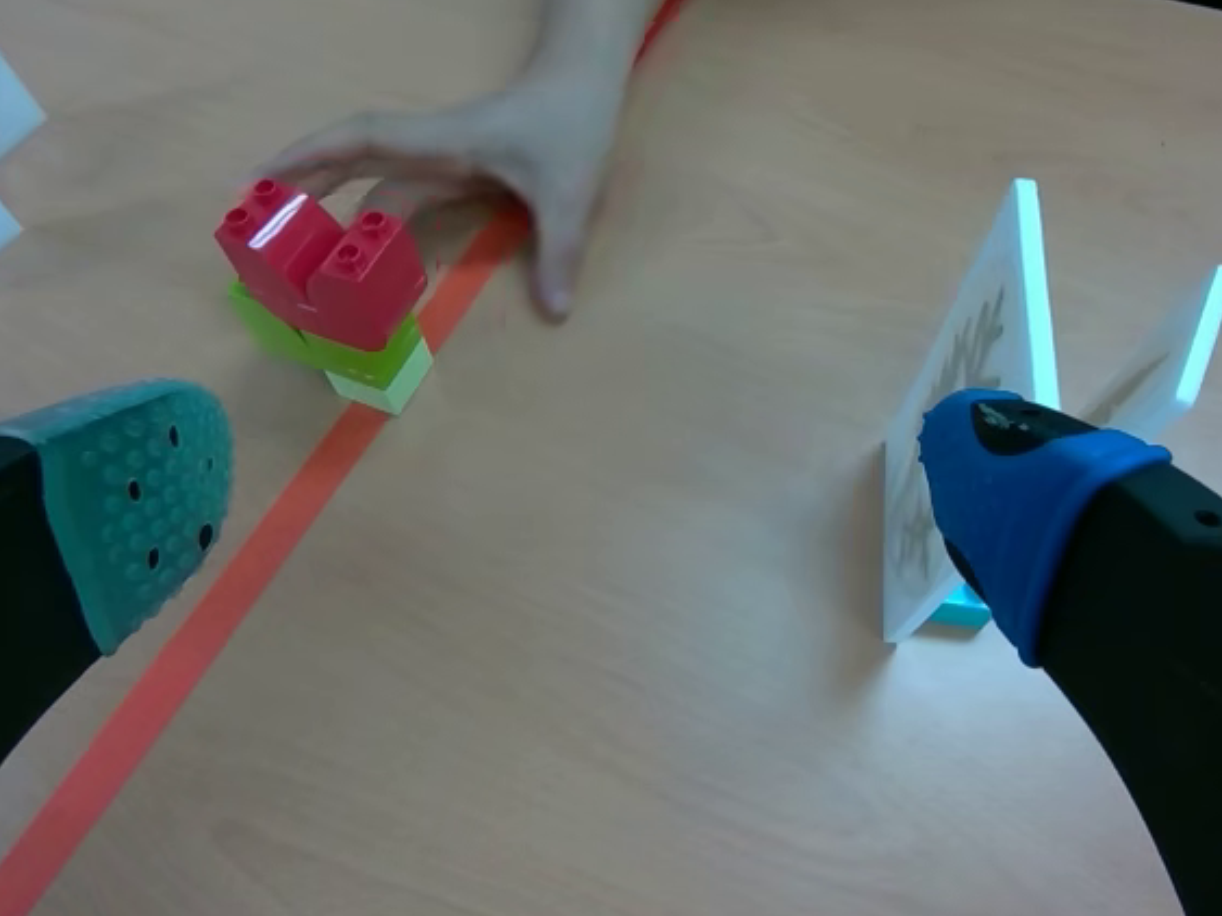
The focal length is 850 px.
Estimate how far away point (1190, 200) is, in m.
0.440
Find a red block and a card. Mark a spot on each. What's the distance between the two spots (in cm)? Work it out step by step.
Red block: at (337, 283), depth ≈ 30.0 cm
Card: at (995, 344), depth ≈ 23.0 cm
Difference across the image ≈ 20.7 cm
Depth difference = 30.0 - 23.0 = 7.0 cm
Total distance = sqrt(difference across the image^2 + depth difference^2) = sqrt(20.7^2 + 7.0^2) = 21.9 cm
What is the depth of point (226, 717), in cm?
31.1
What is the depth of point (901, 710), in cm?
31.0
